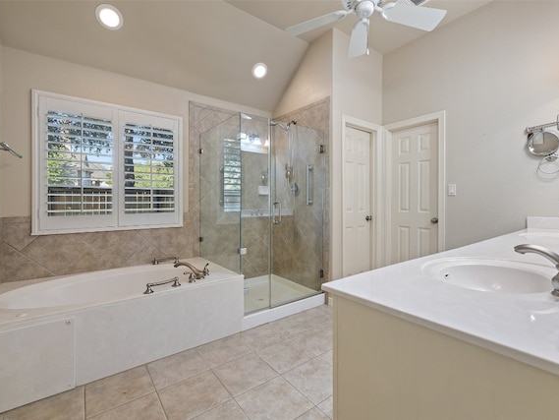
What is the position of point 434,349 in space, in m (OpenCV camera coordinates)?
(0.37, 0.33, 0.61)

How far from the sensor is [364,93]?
318 centimetres

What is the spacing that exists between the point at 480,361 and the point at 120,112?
3218 millimetres

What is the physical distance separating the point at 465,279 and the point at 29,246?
3.22 metres

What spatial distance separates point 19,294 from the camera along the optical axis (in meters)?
2.06

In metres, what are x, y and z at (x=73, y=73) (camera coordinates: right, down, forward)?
(-1.90, -1.26, 2.50)

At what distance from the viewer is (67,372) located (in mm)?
1700

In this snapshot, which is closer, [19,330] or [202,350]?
[19,330]

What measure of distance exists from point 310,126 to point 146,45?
1850mm

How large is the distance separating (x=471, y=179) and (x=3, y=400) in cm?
390

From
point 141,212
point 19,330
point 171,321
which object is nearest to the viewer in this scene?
point 19,330

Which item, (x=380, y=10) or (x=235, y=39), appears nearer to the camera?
(x=380, y=10)

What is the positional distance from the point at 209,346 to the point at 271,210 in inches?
60.0

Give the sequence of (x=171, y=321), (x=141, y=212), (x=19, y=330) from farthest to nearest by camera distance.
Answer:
(x=141, y=212) → (x=171, y=321) → (x=19, y=330)

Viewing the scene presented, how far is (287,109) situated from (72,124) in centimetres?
232

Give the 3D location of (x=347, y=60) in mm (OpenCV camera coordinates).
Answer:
(781, -1709, 2956)

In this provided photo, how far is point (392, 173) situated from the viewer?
330 centimetres

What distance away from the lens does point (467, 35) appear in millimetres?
2571

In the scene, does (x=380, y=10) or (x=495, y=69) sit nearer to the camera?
(x=380, y=10)

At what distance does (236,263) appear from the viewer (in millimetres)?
2643

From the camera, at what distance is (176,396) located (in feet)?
5.27

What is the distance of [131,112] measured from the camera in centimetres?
275

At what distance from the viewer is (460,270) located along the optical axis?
1.16m
